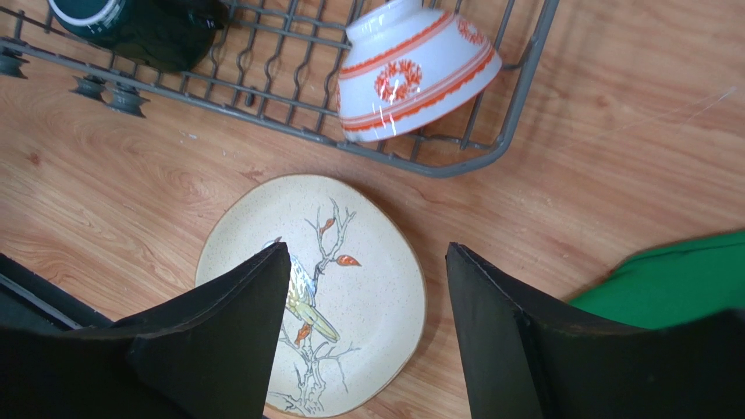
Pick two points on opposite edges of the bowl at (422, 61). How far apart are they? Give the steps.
True span: about 9.0 cm
Edges: (337, 98), (476, 28)
Apparent span = sqrt((476 - 337)^2 + (98 - 28)^2) = 156 px
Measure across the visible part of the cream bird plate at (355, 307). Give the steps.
True span: about 19.2 cm
Edges: (257, 187), (378, 391)
Apparent span = sqrt((378 - 257)^2 + (391 - 187)^2) = 237 px
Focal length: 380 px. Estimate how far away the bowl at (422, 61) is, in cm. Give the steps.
Depth = focal length * true span / apparent span = 380 * 9.0 / 156 = 21.9 cm
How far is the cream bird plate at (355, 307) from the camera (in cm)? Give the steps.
Depth = focal length * true span / apparent span = 380 * 19.2 / 237 = 30.8 cm
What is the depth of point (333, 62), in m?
0.325
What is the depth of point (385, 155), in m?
0.228
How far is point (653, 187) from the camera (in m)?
0.276
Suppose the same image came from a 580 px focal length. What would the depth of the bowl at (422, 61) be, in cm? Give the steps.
Depth = focal length * true span / apparent span = 580 * 9.0 / 156 = 33.5 cm
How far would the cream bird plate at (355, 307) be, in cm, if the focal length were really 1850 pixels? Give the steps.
Depth = focal length * true span / apparent span = 1850 * 19.2 / 237 = 149.9 cm
